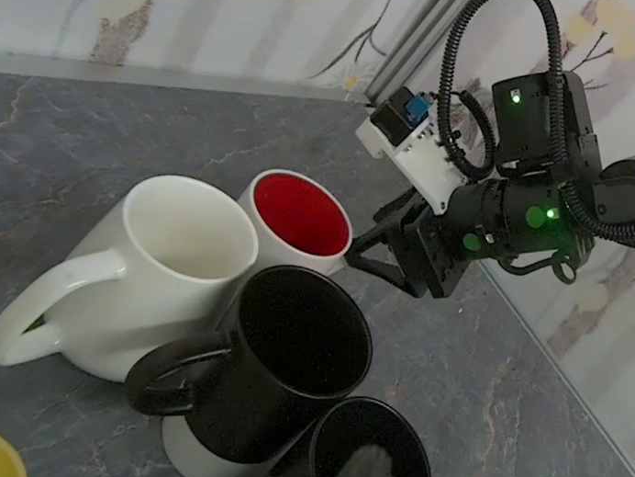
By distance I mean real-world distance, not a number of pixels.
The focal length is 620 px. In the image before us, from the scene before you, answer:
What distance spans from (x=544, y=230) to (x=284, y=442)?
0.204 meters

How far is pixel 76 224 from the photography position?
516mm

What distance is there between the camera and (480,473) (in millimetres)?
558

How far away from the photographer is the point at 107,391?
17.86 inches

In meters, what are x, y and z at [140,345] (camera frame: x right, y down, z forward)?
(-0.090, 0.052, 0.432)

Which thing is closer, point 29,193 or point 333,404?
point 333,404

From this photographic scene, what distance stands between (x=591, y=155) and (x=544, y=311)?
44.1cm

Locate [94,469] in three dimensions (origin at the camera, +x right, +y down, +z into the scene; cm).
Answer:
(-10.5, 11.0, 42.3)

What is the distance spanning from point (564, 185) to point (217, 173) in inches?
12.87

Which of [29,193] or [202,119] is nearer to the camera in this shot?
[29,193]

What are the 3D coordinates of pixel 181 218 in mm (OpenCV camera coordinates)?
(-79, -16, 462)

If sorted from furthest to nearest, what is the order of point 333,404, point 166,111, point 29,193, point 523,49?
point 523,49
point 166,111
point 29,193
point 333,404

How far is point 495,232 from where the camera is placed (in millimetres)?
459

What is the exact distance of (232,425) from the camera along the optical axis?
0.405 metres

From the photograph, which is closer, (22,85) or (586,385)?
(22,85)

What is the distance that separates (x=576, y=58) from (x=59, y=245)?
1.900ft

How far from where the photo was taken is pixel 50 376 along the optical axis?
443mm

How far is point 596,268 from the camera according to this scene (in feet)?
2.505

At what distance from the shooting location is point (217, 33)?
713 mm

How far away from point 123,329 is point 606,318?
577 mm

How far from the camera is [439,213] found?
49.2cm

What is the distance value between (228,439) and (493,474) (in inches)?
10.39

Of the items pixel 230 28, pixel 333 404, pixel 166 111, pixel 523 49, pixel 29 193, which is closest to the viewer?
pixel 333 404
